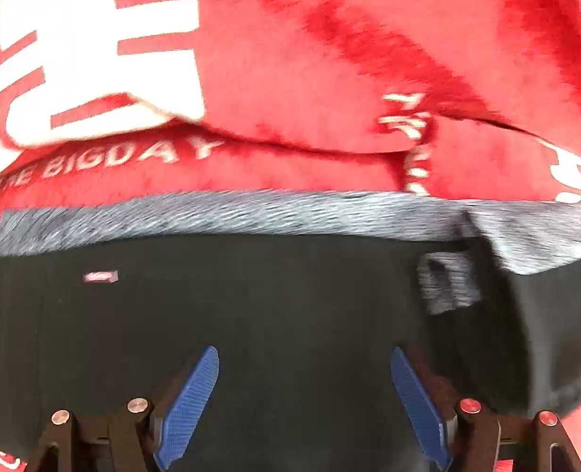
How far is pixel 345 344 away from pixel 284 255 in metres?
0.069

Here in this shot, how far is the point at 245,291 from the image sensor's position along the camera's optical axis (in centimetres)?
17.5

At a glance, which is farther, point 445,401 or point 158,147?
point 158,147

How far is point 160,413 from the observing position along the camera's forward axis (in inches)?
2.48

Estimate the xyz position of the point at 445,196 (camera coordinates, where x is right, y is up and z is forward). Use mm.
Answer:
(142, 40, 240)

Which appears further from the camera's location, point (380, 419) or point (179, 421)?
point (380, 419)

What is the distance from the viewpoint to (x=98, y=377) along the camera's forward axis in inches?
5.60

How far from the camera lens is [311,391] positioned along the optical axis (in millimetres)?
151

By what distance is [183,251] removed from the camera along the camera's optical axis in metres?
0.188

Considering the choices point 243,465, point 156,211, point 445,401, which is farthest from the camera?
point 156,211

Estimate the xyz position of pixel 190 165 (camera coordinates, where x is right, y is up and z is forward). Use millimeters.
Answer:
(-79, 57, 216)

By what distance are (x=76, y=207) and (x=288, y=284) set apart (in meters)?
0.187

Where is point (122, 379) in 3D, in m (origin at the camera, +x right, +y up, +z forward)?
(-0.108, -0.086, 0.144)

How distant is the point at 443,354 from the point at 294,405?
0.106 m

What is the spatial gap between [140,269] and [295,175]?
0.437 ft

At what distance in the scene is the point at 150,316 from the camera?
0.165 metres

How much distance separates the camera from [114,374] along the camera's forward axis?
0.145 meters

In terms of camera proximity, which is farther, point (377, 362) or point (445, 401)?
point (377, 362)

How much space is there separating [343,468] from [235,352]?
0.100 meters

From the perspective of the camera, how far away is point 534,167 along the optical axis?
0.765ft

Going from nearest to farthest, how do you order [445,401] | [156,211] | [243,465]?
[445,401] < [243,465] < [156,211]

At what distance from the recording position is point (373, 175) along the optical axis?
23.4 cm

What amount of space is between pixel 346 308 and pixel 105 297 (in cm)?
16.4
